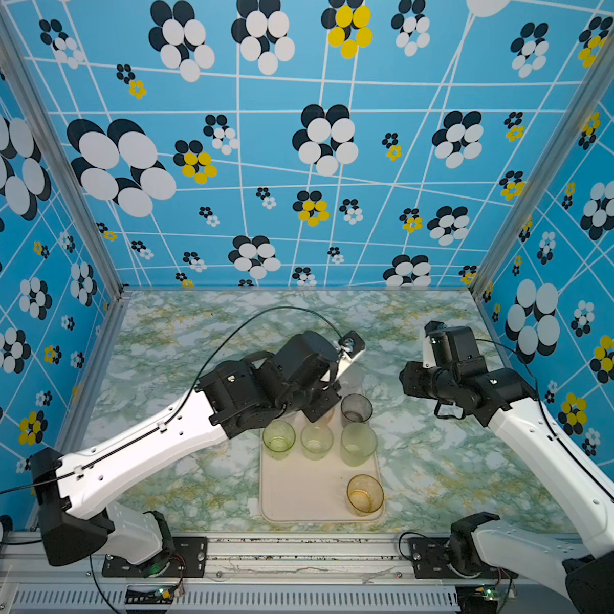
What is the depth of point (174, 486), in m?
0.848
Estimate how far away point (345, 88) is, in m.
0.825
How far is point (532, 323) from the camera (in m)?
1.001
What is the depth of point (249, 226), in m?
1.096
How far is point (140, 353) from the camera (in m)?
1.075
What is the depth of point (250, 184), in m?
1.004
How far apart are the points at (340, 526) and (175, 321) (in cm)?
70.8
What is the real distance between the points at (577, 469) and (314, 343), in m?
0.341
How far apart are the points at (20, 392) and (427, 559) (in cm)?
91.0
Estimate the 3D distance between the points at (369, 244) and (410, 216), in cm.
13.9
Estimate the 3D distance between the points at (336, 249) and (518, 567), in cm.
86.0
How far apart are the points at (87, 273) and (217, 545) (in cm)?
81.3
